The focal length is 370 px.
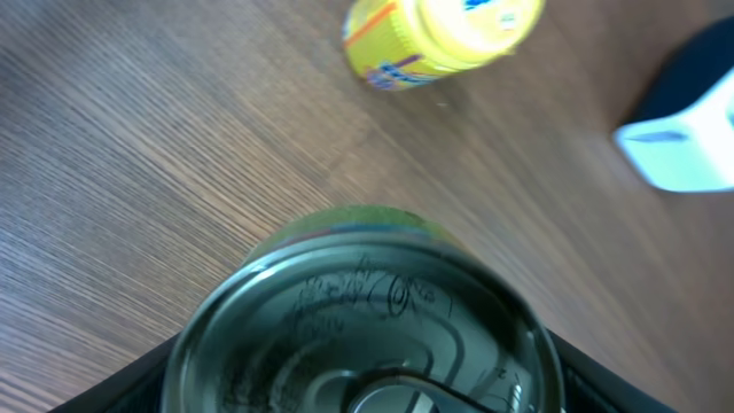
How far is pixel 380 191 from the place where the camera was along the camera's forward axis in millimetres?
234

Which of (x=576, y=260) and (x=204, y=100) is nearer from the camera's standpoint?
(x=204, y=100)

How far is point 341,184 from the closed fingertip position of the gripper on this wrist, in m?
0.139

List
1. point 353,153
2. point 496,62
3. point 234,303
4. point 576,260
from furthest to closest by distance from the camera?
point 576,260 → point 496,62 → point 353,153 → point 234,303

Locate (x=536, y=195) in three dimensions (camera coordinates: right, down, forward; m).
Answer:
(0.126, -0.009, 0.278)

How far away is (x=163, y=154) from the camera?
18.9 cm

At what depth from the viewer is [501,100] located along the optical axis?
25.5 cm

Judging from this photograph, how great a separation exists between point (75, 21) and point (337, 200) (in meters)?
0.153

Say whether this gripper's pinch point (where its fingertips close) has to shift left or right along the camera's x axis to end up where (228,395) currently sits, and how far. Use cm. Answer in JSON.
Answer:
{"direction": "left", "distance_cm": 2.5}

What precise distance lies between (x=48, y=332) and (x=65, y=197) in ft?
0.223

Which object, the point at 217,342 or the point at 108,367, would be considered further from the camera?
the point at 108,367

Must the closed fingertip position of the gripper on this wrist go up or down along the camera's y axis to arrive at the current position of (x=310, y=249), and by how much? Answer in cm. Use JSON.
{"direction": "up", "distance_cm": 2.6}

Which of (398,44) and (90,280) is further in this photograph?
(90,280)

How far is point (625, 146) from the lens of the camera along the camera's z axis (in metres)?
0.294

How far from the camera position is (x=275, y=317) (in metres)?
0.067

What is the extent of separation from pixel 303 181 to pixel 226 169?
1.67 inches

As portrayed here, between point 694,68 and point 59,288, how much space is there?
421 millimetres

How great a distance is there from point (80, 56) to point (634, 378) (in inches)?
19.36

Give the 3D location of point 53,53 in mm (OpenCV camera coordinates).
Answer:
(-143, -70, 168)

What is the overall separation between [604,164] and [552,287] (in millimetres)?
108

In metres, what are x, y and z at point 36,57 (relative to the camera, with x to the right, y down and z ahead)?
(-0.150, -0.067, 0.166)

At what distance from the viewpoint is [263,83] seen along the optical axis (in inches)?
7.91

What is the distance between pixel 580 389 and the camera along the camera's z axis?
0.214 feet

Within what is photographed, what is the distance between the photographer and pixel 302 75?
0.681 ft

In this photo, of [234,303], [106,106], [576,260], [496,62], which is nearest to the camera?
[234,303]

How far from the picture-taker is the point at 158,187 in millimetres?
191

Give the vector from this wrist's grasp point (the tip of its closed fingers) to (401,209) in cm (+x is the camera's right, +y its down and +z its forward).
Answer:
(2.3, -3.2, 14.6)
